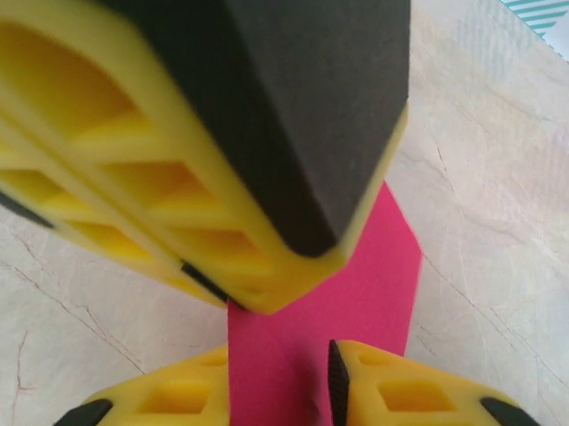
Please tell me the depth of pixel (398, 171) as seen from the camera. Use m. Tell me briefly.
Pixel (398, 171) sits 0.207 m from the camera.
Depth estimate for pixel (493, 351), please. Use m. Tell me briefly.
The camera is separated from pixel (493, 351) by 0.168 m.
Measure how far pixel (49, 268) and pixel (398, 171) are from each other. Use m. Tell me briefly.
Pixel (49, 268) and pixel (398, 171) are 0.168 m apart.
Pixel (49, 268) — depth? Use m. Tell me briefly.
The distance between the lens and pixel (49, 268) is 0.127 m.
Give me the range from the camera to pixel (442, 363). Use m. Tell me briefly.
Measured from the camera, pixel (442, 363) is 0.157 m away.
